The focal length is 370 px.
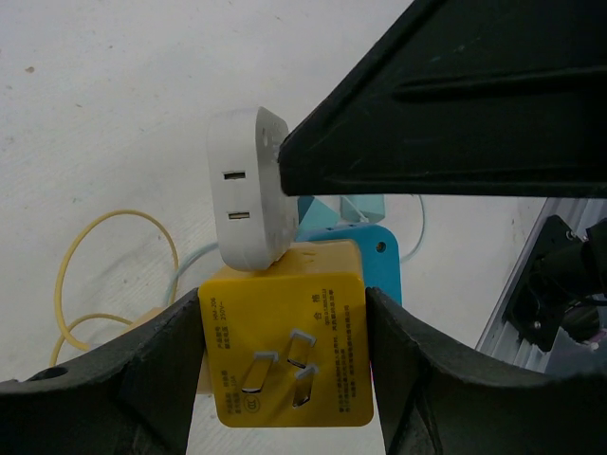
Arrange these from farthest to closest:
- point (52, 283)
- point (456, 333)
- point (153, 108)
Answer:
1. point (456, 333)
2. point (153, 108)
3. point (52, 283)

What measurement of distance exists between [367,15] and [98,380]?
1.903ft

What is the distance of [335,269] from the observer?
0.129m

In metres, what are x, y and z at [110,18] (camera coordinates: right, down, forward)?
(-0.195, -0.208, 0.358)

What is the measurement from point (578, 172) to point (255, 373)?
0.364 ft

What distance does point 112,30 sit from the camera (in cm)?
35.4

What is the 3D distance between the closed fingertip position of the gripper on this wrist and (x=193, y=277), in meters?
0.186

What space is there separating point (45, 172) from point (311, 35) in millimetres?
339

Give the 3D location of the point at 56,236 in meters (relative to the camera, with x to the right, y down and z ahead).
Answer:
(-0.193, 0.005, 0.279)

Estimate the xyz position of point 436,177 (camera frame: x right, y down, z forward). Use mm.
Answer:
(30, -12, 86)

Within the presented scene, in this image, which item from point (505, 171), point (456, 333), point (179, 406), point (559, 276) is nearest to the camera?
point (505, 171)

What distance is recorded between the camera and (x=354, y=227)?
0.195 m

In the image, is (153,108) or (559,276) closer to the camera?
(153,108)

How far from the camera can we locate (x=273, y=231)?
0.413 ft

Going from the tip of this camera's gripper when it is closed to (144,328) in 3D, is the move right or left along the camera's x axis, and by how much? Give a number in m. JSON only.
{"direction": "left", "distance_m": 0.037}

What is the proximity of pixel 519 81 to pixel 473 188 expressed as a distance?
2.4 centimetres

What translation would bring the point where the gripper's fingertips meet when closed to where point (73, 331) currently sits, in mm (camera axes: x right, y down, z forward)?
(-162, 48, 116)

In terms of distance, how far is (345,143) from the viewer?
8.9cm

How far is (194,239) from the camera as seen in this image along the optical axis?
321 millimetres

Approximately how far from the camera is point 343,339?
12.8 centimetres

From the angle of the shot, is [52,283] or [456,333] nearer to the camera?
[52,283]

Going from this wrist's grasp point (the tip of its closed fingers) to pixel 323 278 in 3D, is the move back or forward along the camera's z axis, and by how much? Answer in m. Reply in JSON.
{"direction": "back", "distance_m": 0.022}

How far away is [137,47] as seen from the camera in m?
0.359

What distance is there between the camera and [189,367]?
0.115 m

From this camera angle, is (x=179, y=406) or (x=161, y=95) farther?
(x=161, y=95)

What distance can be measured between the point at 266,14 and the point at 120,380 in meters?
0.472
